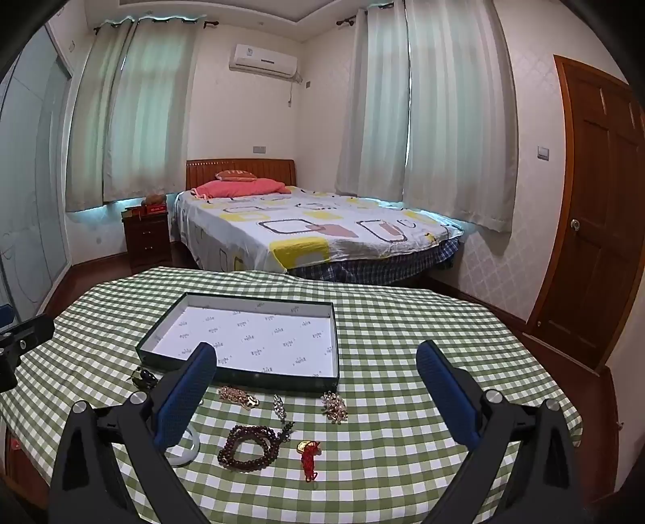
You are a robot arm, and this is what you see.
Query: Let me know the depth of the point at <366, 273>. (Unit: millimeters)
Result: About 1022 millimeters
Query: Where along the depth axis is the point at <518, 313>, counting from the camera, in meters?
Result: About 1.251 meters
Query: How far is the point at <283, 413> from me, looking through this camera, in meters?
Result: About 0.289 meters
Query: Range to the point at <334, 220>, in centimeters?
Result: About 118.4 centimeters
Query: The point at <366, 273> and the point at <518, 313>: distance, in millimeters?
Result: About 1235 millimeters
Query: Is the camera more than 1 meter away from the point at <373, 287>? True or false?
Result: False
